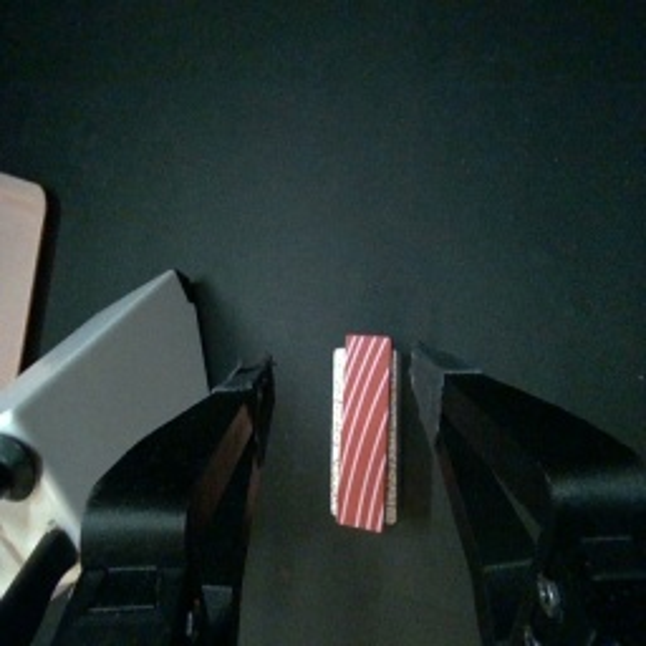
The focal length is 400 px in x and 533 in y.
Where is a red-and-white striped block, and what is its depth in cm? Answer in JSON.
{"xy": [372, 430], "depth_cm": 18.8}
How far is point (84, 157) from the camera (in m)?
0.318
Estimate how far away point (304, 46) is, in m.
0.262
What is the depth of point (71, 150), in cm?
32.4
